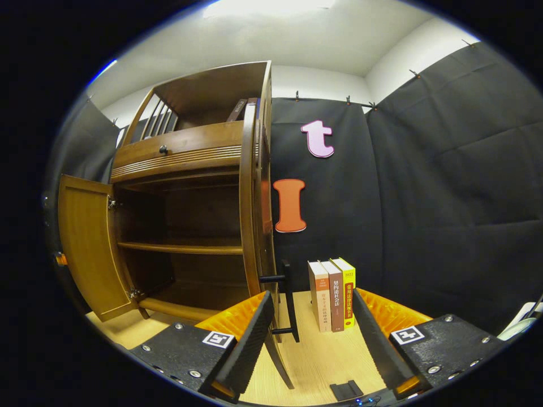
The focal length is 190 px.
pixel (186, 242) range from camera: 22.5in
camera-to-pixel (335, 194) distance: 38.5in
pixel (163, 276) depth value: 30.3in
